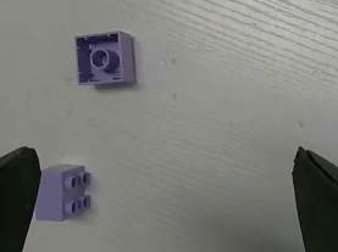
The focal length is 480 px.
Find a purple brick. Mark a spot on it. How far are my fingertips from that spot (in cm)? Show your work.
Where the fingertips would meet: at (165, 160), depth ≈ 14.9 cm
Purple brick: at (62, 193), depth ≈ 30.2 cm
Ahead = object depth - fingertip depth = 30.2 - 14.9 = 15.3 cm
Right of the fingertips ≈ -7.1 cm
Down from the fingertips ≈ 3.8 cm
Distance = √(ahead² + right² + down²) = √(15.3² + (-7.1)² + 3.8²) = 17.3 cm
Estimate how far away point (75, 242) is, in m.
0.333
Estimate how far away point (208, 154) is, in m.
0.308
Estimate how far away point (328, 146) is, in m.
0.288
